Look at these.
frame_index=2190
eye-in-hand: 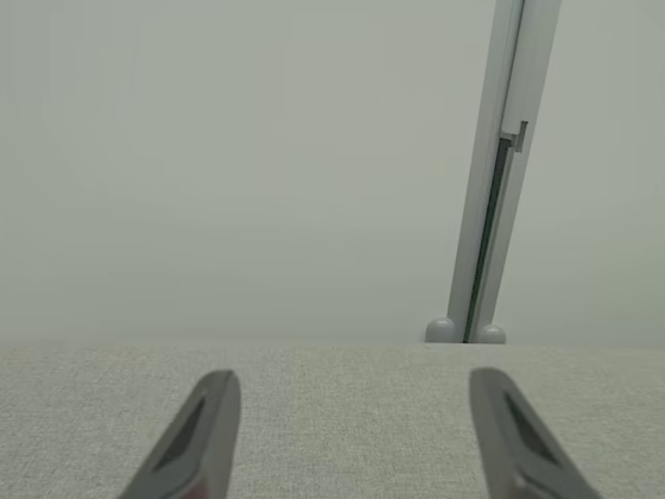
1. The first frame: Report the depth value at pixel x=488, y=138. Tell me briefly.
About 72.6 centimeters from the camera.
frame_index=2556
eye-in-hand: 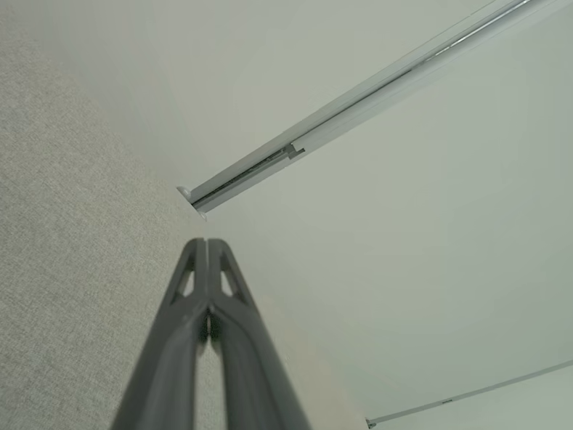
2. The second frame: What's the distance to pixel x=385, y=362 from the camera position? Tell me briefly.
117.0 centimeters or so.
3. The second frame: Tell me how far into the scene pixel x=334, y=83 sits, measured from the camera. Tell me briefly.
Maybe 72.3 centimeters.
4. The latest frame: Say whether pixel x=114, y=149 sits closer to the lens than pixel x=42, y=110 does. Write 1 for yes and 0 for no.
0
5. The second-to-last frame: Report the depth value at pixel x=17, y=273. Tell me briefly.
77.5 centimeters from the camera.
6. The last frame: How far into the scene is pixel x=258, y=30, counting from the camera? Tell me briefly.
Roughly 65.1 centimeters from the viewpoint.
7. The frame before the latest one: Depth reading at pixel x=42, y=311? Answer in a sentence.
I'd estimate 79.2 centimeters.
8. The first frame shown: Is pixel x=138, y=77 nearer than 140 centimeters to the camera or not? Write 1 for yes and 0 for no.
1
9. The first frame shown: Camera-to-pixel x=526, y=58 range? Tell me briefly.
Approximately 68.6 centimeters.
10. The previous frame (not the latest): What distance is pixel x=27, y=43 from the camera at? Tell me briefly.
Estimated at 68.6 centimeters.
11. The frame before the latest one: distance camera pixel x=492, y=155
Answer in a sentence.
That's 73.3 centimeters.
